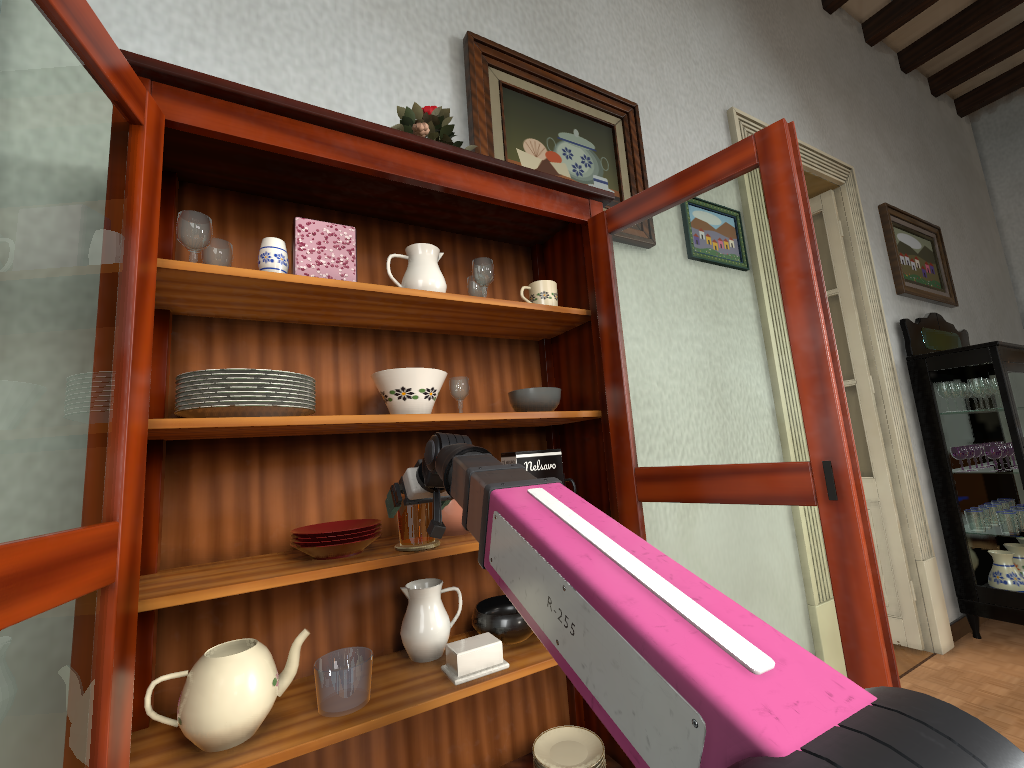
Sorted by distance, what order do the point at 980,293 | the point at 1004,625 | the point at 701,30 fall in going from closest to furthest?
the point at 701,30 → the point at 1004,625 → the point at 980,293

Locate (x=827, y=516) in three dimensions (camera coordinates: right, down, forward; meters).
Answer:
(0.522, 0.219, 0.745)

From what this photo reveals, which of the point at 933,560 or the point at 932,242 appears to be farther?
the point at 932,242

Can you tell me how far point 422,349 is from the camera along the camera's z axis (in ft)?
3.90

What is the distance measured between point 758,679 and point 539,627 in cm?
20.4

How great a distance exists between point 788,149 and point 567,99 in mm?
1073

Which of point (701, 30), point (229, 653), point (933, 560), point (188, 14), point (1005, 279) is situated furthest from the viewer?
point (1005, 279)

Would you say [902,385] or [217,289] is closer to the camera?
[217,289]

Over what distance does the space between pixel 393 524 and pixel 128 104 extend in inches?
35.04

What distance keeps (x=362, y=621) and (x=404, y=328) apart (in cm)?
69.2

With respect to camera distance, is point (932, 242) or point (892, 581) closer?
point (892, 581)

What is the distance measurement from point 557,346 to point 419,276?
1.591ft

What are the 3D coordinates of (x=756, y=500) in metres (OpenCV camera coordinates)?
(0.448, 0.213, 0.824)

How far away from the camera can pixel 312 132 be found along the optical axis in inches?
33.34

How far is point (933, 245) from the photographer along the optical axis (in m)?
3.22

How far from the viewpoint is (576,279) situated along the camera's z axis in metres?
1.25

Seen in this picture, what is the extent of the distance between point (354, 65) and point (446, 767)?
6.001ft

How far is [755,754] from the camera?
23.7 centimetres

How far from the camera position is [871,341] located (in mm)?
2530

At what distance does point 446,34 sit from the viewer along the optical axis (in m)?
1.45

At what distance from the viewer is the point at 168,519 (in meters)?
0.88

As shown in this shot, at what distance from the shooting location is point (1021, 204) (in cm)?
403.2

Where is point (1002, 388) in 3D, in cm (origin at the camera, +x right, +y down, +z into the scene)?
(252.2, 2.3, 231.3)
